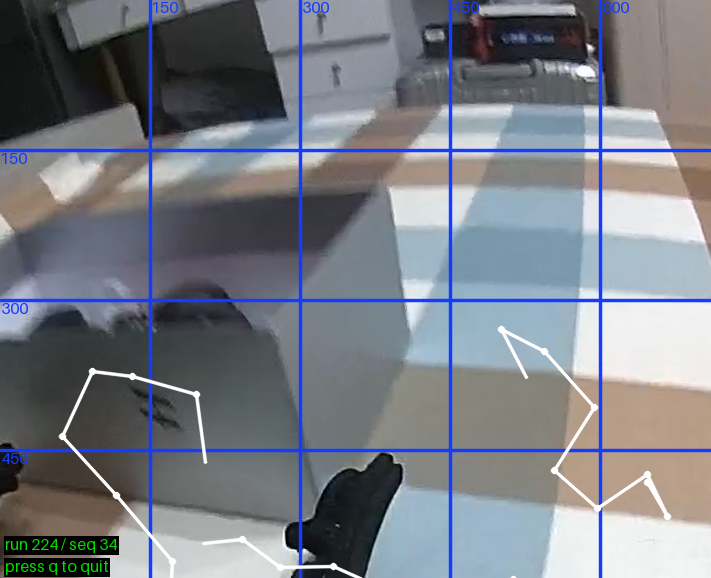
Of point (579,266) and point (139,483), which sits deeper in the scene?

Point (579,266)

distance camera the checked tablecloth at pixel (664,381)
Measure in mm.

211 mm

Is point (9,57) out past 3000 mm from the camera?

No

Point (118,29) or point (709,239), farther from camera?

Point (118,29)

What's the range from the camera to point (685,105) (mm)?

1483 mm

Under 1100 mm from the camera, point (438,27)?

No

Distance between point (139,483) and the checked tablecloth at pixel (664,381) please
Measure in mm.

178 mm

